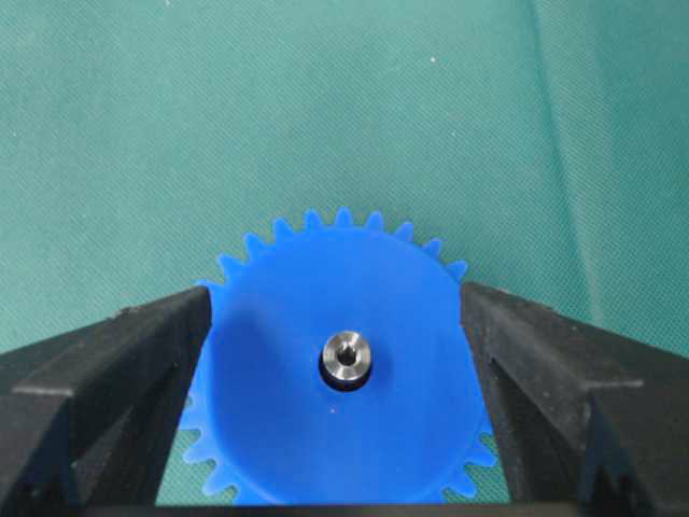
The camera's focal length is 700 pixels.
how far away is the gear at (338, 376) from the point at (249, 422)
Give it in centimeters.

2.4

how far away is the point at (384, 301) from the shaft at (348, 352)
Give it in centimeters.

1.7

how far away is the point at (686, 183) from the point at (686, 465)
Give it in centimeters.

18.5

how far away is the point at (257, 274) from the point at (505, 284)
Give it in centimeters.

8.3

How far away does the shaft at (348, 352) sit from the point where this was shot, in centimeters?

17.3

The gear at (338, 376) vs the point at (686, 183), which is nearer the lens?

gear at (338, 376)

